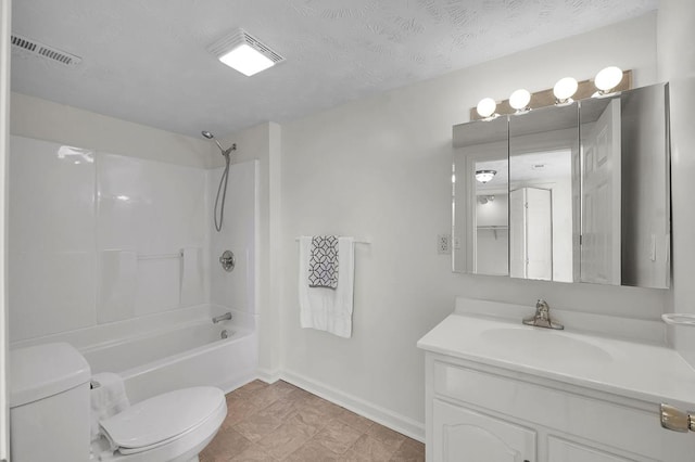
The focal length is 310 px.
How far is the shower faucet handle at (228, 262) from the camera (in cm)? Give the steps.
Edge pixels: (227, 249), (227, 271)
Real size: about 20.7 cm
Apparent size = 271 - 249 = 22 px
Distance = focal length * real size / apparent size = 310 * 20.7 / 22 = 291.7 cm
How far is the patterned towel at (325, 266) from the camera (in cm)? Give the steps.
Edge pixels: (324, 235), (322, 288)
Real size: about 38.9 cm
Apparent size = sqrt((324 - 322)^2 + (288 - 235)^2) = 53 px
Distance = focal length * real size / apparent size = 310 * 38.9 / 53 = 227.5 cm
